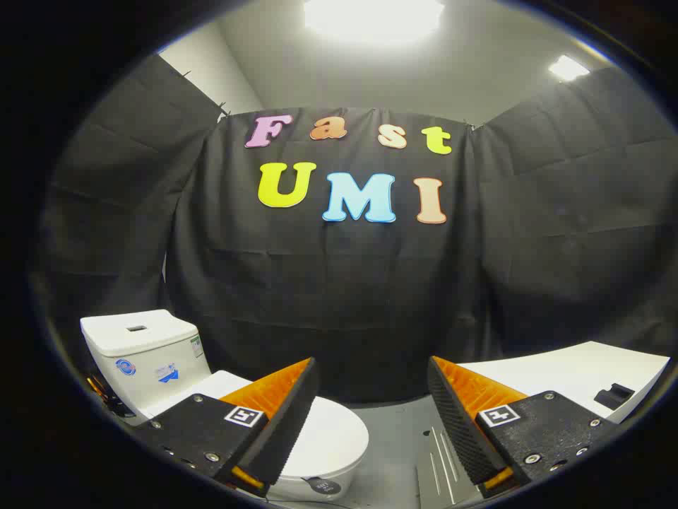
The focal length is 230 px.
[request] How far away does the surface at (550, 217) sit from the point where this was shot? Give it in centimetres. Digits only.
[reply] 64.8
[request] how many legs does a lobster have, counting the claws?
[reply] ten
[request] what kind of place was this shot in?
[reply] a mock bathroom with a toilet
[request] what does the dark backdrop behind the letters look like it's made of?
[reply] It looks like black fabric hung up like a curtain.
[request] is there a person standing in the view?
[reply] no, nobody visible
